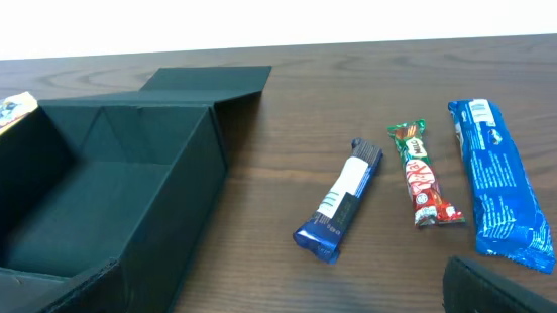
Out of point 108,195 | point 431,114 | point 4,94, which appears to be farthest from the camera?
point 4,94

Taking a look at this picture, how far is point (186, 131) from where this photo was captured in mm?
326

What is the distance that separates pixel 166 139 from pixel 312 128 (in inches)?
6.58

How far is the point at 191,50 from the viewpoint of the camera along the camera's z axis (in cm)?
61.6

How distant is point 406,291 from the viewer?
0.770 feet

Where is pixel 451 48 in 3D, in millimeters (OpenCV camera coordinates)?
(273, -169, 516)

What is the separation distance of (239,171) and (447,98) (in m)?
0.280

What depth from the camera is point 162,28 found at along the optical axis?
24.15 inches

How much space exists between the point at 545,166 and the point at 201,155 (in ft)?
1.077

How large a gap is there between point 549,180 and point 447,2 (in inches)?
13.53

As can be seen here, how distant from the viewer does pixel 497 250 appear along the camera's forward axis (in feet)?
0.768

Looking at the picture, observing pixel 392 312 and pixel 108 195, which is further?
pixel 108 195

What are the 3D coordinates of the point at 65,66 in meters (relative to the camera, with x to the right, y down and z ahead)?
(-0.409, -0.173, 0.628)

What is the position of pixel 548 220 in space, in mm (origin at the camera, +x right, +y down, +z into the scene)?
(224, 53, 267)

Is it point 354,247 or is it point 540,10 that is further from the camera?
point 540,10

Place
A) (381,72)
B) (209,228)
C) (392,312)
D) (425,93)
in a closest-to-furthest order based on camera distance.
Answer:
(392,312)
(209,228)
(425,93)
(381,72)

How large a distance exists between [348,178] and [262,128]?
0.498 ft

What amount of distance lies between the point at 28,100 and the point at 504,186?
1.934ft

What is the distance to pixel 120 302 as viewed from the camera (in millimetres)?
95

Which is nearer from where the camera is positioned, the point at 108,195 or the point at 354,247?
the point at 354,247

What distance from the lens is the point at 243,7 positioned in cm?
57.0

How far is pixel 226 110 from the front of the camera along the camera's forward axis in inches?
17.57

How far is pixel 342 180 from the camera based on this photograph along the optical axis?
11.45 inches
